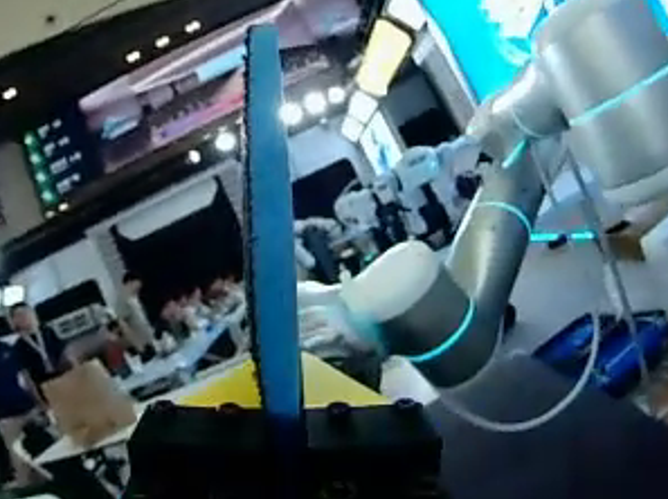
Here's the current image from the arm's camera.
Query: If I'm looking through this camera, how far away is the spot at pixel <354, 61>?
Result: 644.0cm.
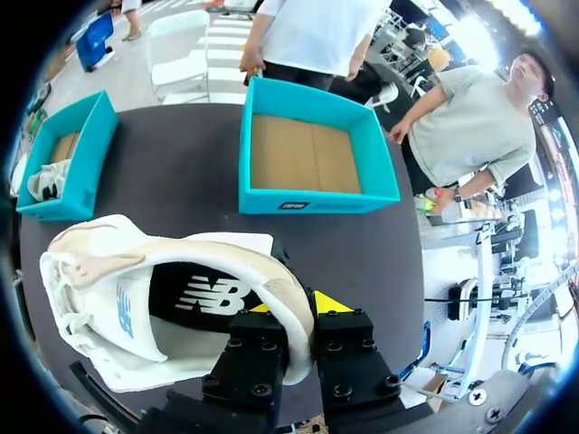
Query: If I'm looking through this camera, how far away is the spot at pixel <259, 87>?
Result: 37.0cm.
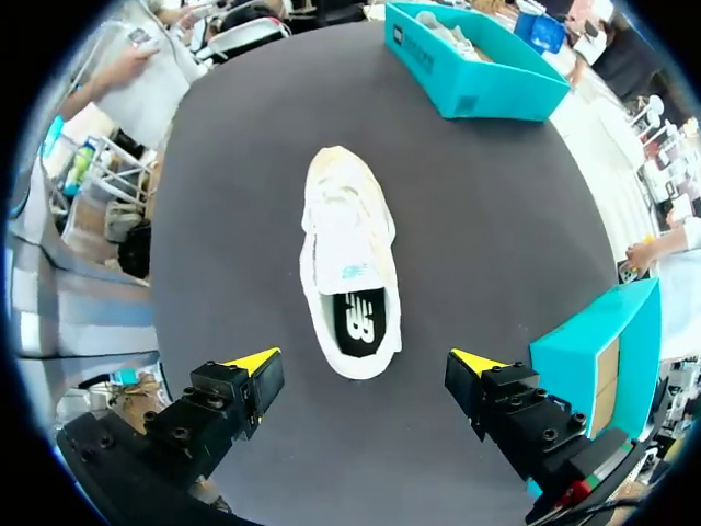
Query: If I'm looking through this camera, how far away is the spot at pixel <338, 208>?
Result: 22.5cm.
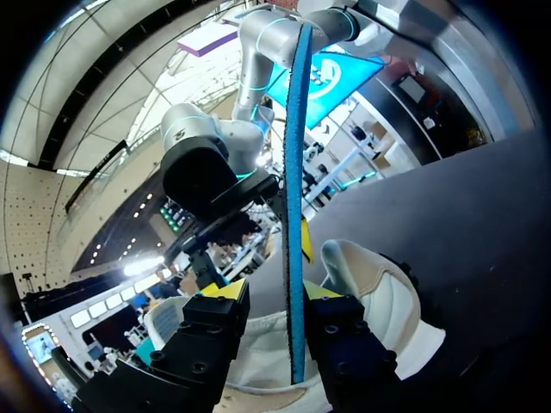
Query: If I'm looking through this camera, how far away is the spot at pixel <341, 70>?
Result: 108.2cm.
